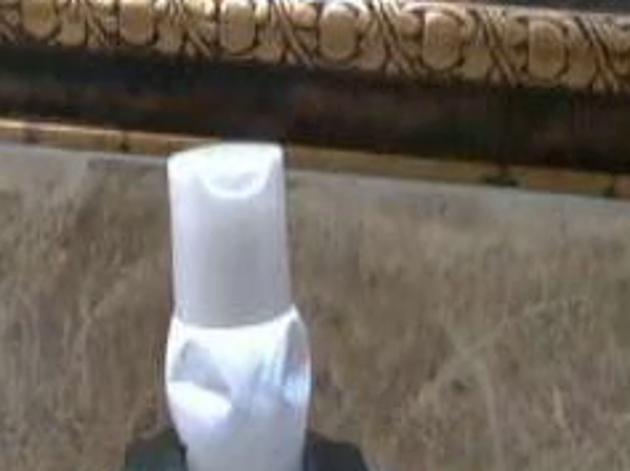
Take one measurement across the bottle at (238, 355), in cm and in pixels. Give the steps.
Actual span ≈ 3.5 cm
Edge pixels: (166, 355), (309, 355)
Span in pixels = 309 - 166 = 143 px
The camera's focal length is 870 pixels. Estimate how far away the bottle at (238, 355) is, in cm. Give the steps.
Distance from the camera = focal length · actual span / span in pixels = 870 · 3.5 / 143 = 21.3 cm
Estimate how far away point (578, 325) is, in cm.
34.6
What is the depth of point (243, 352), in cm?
20.7
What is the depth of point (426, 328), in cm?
35.1
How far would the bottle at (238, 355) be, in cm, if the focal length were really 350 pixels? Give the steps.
Distance from the camera = focal length · actual span / span in pixels = 350 · 3.5 / 143 = 8.6 cm
